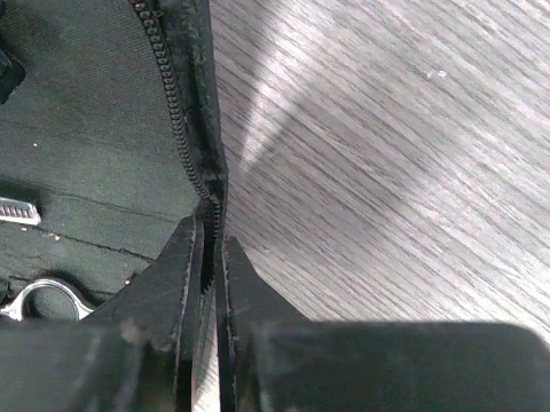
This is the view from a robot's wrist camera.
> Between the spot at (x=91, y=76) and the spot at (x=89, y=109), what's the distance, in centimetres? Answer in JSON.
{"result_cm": 1.0}
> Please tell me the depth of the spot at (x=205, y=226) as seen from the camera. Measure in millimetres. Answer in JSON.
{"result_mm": 144}
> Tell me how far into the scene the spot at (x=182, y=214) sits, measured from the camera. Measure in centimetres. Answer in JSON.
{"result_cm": 15.1}
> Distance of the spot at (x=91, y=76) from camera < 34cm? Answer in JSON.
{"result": true}
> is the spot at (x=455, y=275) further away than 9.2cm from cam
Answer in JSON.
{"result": true}
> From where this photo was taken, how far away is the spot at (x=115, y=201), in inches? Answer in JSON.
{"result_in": 6.1}
